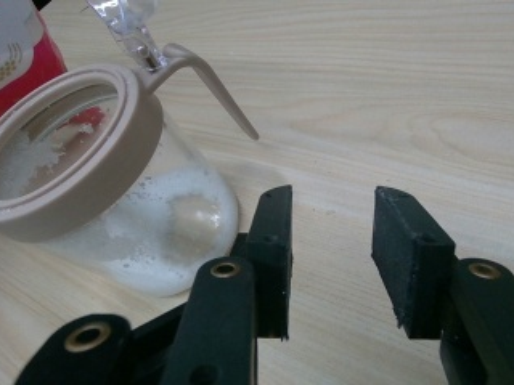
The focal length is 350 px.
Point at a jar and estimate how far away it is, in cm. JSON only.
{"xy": [89, 183], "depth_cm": 11.5}
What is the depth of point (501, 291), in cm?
6.3
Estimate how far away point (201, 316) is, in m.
0.06
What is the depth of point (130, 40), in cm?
13.3
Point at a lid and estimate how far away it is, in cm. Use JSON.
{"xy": [58, 159], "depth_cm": 15.4}
